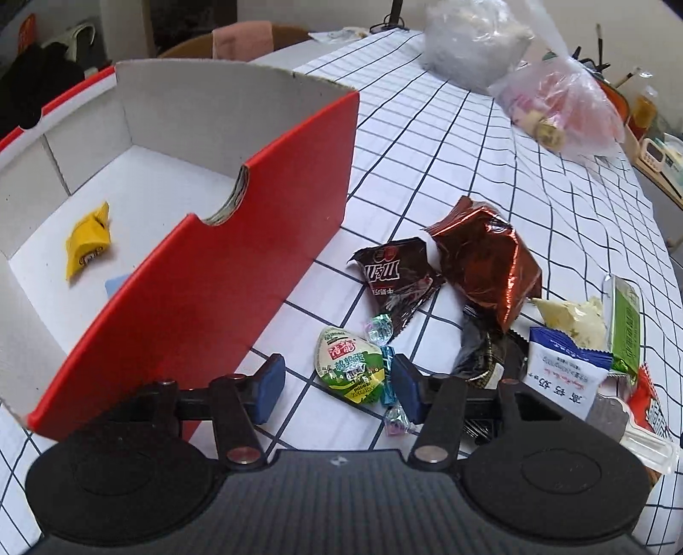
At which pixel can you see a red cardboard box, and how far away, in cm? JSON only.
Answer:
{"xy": [204, 273], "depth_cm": 11.0}

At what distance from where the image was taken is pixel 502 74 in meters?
0.436

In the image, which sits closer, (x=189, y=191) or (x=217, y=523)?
(x=217, y=523)

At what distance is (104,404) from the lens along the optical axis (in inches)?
3.05

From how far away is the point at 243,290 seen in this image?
0.144 m

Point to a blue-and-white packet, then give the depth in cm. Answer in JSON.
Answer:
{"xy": [563, 372], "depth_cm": 14.9}

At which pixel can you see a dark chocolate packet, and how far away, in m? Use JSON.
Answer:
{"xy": [395, 277], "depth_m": 0.183}

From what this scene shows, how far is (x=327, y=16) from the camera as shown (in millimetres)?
756

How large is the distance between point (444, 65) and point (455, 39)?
0.062 m

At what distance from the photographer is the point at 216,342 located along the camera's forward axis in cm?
14.0

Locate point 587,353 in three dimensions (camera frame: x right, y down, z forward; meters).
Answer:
(0.156, 0.044, 0.152)

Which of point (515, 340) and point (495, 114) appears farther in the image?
point (495, 114)

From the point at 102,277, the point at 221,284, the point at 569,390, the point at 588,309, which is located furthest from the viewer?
the point at 102,277

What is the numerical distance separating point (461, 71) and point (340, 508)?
0.640 meters

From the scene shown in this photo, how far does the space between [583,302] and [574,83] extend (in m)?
0.350

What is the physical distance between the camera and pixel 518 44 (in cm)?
38.7

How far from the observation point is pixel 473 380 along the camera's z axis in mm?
150

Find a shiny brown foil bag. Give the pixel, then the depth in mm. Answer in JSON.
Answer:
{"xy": [486, 265], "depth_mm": 186}

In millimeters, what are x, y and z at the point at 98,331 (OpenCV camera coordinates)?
(-66, 13, 70)

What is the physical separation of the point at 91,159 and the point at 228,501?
365 millimetres

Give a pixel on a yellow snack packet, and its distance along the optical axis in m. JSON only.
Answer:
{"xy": [87, 242], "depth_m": 0.184}

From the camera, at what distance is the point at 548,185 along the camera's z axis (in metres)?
0.328

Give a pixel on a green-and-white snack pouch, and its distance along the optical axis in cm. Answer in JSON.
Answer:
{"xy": [353, 369], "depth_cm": 15.2}
